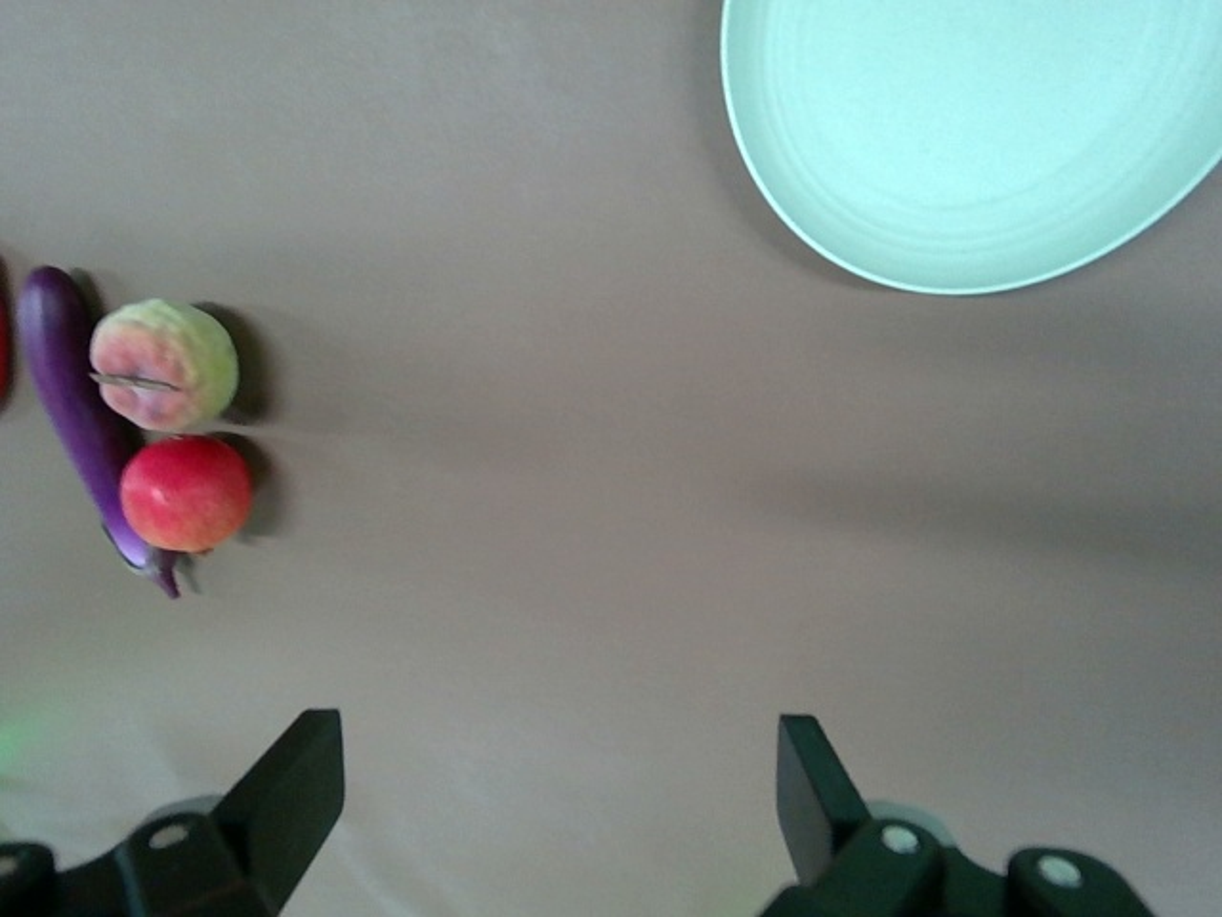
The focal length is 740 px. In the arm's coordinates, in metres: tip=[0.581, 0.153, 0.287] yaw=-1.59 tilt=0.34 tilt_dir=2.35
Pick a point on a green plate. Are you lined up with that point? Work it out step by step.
Green plate: pixel (951, 144)
Going straight down, the gripper lands at: (711, 393)
Error right in the image ≈ 0.111 m
Error up in the image ≈ 0.128 m
Image right, in the arm's axes = (cos(yaw), sin(yaw)) = (cos(-1.59), sin(-1.59)) = (-0.019, -1.000)
Image up, in the arm's axes = (-sin(yaw), cos(yaw)) = (1.000, -0.019)
Move = error right · image right + error up · image up = 0.111 · (-0.019, -1.000) + 0.128 · (1.000, -0.019) = (0.126, -0.113) m
New position = tip + move = (0.581, 0.153) + (0.126, -0.113) = (0.707, 0.040) m
Length of the move = √(0.126² + (-0.113)²) = 0.169 m
Lined up (within 0.02 m)? 0.169 ≥ 0.02, so no
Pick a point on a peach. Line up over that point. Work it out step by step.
Peach: pixel (163, 358)
Going straight down, the gripper lands at: (711, 393)
Error right in the image ≈ -0.317 m
Error up in the image ≈ 0.021 m
Image right, in the arm's axes = (cos(yaw), sin(yaw)) = (cos(-1.59), sin(-1.59)) = (-0.019, -1.000)
Image up, in the arm's axes = (-sin(yaw), cos(yaw)) = (1.000, -0.019)
Move = error right · image right + error up · image up = -0.317 · (-0.019, -1.000) + 0.021 · (1.000, -0.019) = (0.027, 0.317) m
New position = tip + move = (0.581, 0.153) + (0.027, 0.317) = (0.608, 0.470) m
Length of the move = √(0.027² + 0.317²) = 0.318 m
Lined up already (within 0.02 m)? 0.318 ≥ 0.02, so no
